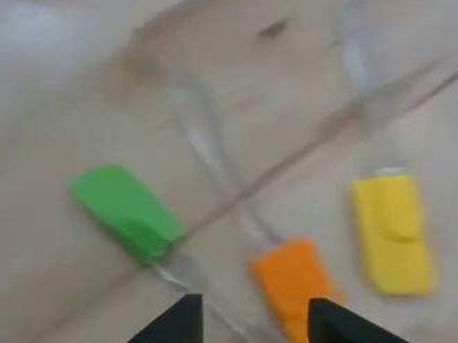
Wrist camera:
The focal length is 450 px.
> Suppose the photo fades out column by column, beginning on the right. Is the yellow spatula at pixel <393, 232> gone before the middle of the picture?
Yes.
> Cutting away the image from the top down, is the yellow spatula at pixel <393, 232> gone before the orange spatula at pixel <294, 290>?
Yes.
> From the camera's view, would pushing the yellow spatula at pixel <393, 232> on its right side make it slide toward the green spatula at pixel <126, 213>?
Yes.
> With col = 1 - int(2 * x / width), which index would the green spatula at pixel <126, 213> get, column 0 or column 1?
Column 1.
